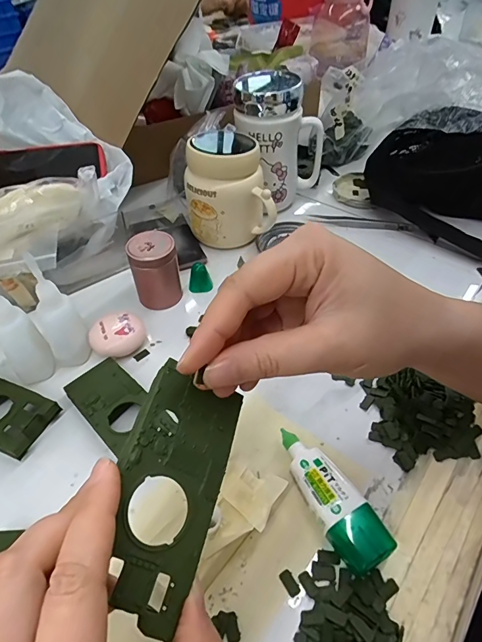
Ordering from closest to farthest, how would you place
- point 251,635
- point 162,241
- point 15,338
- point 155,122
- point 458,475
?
1. point 251,635
2. point 458,475
3. point 15,338
4. point 162,241
5. point 155,122

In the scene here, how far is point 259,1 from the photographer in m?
0.839

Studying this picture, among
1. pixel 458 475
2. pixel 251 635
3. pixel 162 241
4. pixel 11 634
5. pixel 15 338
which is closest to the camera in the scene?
pixel 11 634

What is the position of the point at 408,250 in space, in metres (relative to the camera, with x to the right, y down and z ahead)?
(0.196, -0.082, 0.464)

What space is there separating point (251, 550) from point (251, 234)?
0.314 meters

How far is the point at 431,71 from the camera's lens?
0.495 metres

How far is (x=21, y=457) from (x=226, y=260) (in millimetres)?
272

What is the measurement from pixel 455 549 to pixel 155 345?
0.900ft

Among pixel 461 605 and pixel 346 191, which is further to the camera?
pixel 346 191

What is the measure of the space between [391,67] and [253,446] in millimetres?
549

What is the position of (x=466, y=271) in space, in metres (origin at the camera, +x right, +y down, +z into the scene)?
(0.245, -0.053, 0.431)

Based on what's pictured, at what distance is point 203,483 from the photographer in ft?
0.583

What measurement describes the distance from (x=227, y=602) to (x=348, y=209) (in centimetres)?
43.8

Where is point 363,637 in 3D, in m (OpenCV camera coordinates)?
(0.067, 0.173, 0.217)

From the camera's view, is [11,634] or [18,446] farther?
[18,446]

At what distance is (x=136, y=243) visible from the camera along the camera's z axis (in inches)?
14.32

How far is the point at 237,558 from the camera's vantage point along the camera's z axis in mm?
250

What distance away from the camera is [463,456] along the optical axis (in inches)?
11.25

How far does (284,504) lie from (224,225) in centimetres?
28.4

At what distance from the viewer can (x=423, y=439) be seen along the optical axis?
11.50 inches

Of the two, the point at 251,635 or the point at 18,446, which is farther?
the point at 18,446

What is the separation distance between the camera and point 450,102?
0.406 meters

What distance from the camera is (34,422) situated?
0.973 ft
